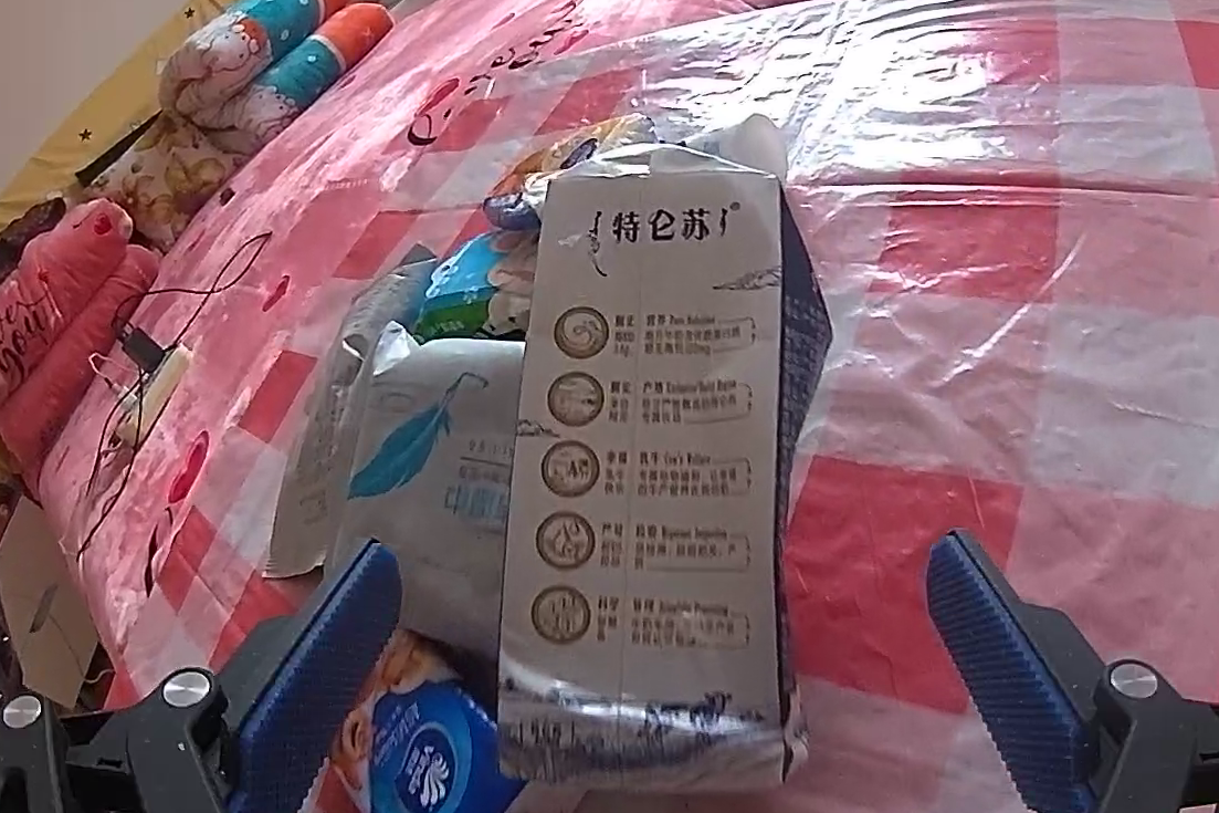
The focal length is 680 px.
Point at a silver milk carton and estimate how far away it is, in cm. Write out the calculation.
Pixel: (654, 498)
Edge pixels: (512, 467), (787, 467)
Apparent span = 787 − 512 = 275 px
Actual span ≈ 5.4 cm
Distance = focal length × actual span ÷ apparent span = 680 × 5.4 ÷ 275 = 13.4 cm
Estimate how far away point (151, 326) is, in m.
1.092
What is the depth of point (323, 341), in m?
0.352
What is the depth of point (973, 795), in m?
0.109
